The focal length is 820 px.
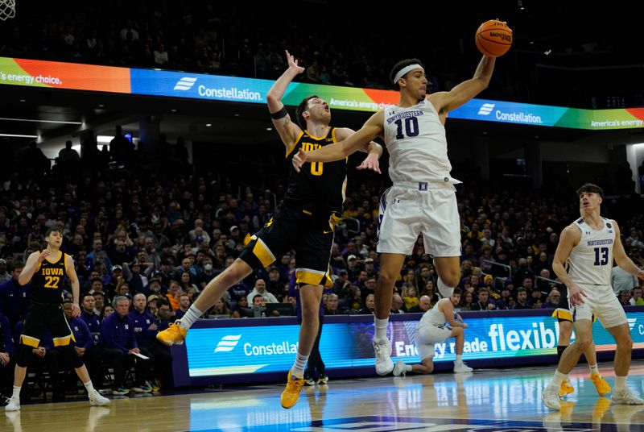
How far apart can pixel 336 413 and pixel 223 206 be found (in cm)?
1336

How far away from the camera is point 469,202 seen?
28500mm

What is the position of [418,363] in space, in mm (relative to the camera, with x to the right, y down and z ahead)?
(1909, 2931, 16266)

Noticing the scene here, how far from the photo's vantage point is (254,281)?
19.0 meters

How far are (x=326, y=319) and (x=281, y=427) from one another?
24.1ft

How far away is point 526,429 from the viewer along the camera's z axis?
702cm

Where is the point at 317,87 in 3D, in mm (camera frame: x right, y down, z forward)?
(-137, -3969, 25344)

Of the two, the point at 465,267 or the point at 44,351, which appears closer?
the point at 44,351

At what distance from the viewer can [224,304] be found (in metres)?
16.4

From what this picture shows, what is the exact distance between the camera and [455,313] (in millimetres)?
15969

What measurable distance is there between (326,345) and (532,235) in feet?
45.3

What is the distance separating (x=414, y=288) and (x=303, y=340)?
10931mm

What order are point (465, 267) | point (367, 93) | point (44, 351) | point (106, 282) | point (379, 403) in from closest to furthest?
1. point (379, 403)
2. point (44, 351)
3. point (106, 282)
4. point (465, 267)
5. point (367, 93)

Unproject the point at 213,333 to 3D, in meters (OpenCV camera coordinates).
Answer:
(-1.85, 2.00, 14.03)

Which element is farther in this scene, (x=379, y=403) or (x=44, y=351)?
(x=44, y=351)

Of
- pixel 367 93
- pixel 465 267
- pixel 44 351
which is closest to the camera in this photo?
pixel 44 351

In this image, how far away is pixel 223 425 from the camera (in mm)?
8352

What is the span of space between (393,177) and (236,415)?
3.73 metres

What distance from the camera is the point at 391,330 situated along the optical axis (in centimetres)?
1612

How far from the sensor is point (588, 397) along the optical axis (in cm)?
1058

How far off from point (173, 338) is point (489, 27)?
396 cm

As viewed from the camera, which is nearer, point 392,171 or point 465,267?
point 392,171

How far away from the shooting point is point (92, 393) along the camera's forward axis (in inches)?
450
